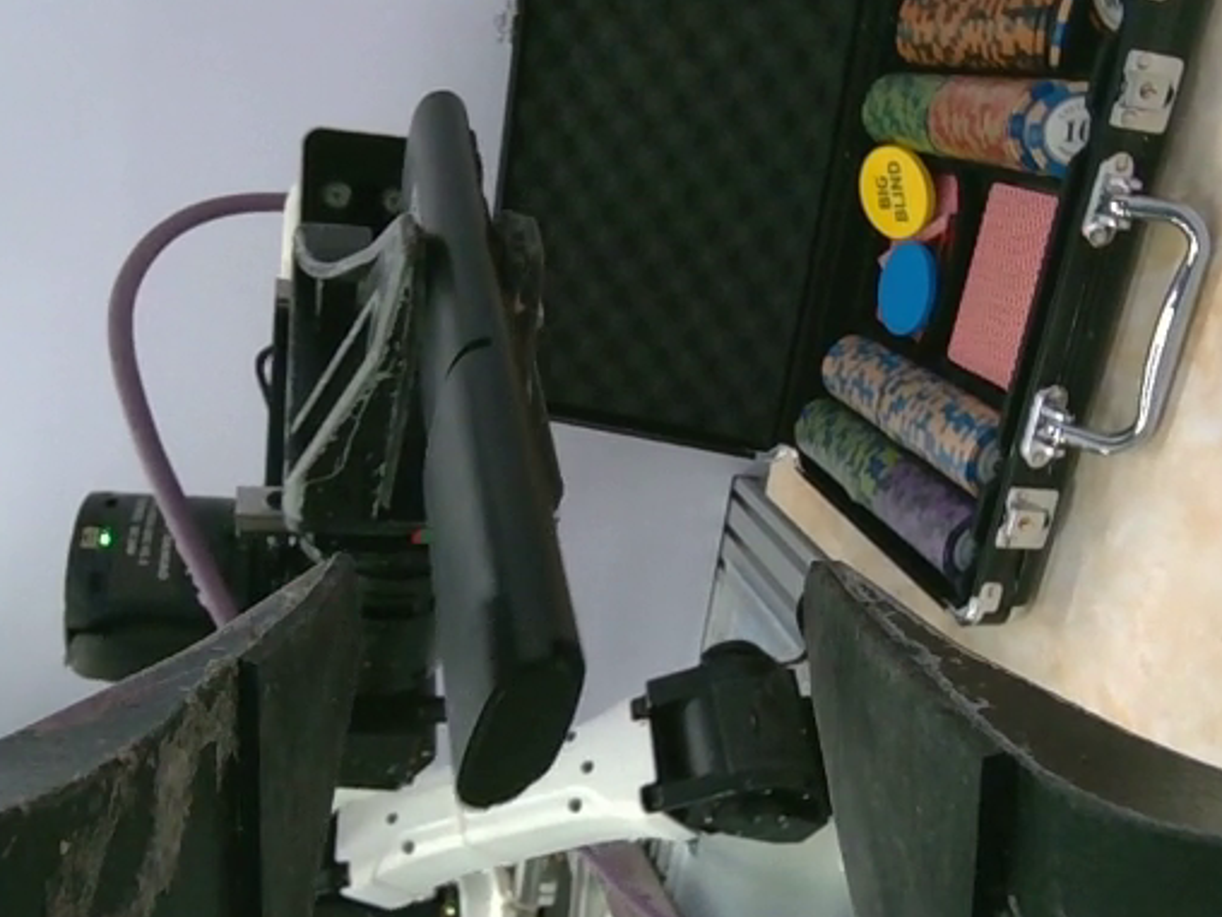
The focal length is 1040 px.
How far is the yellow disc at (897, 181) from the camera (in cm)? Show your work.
Actual size ≈ 4.8 cm
Opposite edges: (897, 148), (897, 239)
Apparent size = 239 - 148 = 91 px
Distance from the camera = focal length · actual size / apparent size = 1040 · 4.8 / 91 = 54.9 cm
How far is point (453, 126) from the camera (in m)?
0.23
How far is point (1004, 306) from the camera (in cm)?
48.2
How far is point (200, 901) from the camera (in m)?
0.09
